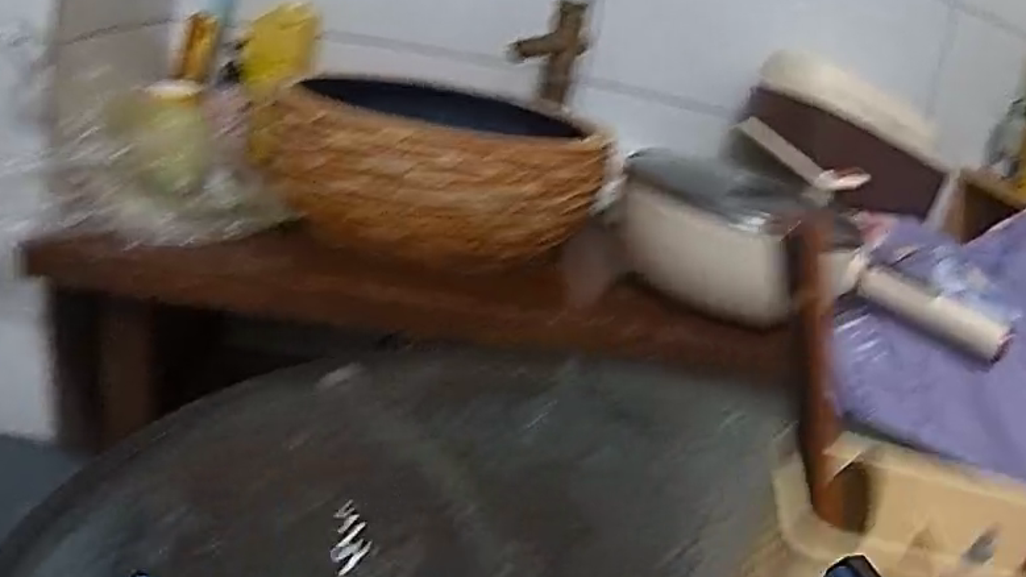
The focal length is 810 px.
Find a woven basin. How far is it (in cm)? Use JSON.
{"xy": [443, 175], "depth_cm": 72.7}
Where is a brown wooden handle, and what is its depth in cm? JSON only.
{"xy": [813, 358], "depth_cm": 24.7}
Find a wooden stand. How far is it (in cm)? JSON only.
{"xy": [366, 282], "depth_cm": 75.1}
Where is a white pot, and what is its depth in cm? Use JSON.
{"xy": [719, 243], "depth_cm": 77.7}
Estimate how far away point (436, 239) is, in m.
0.769
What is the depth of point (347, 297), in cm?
72.9
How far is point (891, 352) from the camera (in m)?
0.805
